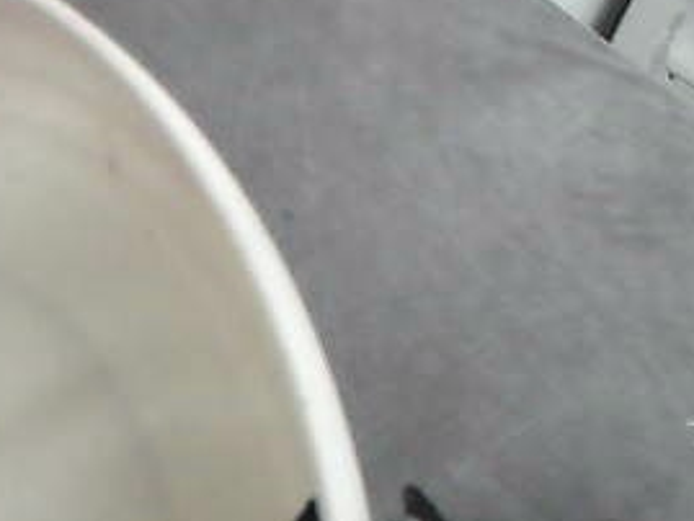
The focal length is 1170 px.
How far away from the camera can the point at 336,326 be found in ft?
2.07

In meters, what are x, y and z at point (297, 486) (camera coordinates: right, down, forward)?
(-0.006, 0.027, 0.138)

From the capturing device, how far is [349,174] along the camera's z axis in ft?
2.37

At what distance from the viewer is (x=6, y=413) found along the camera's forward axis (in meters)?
0.17

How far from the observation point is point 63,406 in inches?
6.68

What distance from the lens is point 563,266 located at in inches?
28.21

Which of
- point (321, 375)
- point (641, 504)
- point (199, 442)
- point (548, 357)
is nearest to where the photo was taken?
point (321, 375)

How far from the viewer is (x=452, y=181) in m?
0.74

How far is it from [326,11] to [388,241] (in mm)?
225

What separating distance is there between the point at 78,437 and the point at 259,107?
588 millimetres

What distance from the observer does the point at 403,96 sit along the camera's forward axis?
2.598 ft

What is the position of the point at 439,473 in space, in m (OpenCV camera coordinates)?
(0.046, 0.106, 0.584)

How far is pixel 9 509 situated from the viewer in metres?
0.17

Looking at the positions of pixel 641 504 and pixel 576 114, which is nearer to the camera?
pixel 641 504

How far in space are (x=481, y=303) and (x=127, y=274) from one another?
20.75 inches

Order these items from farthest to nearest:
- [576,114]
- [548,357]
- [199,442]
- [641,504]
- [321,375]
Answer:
1. [576,114]
2. [548,357]
3. [641,504]
4. [199,442]
5. [321,375]

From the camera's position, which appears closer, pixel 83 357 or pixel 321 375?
pixel 321 375

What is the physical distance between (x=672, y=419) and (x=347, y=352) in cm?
18.9

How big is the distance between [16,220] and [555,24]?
31.18 inches

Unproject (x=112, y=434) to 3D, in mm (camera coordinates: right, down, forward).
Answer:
(-33, 24, 165)

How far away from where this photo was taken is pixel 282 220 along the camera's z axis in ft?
2.22

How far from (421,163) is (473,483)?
239mm

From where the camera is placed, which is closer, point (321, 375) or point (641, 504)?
point (321, 375)
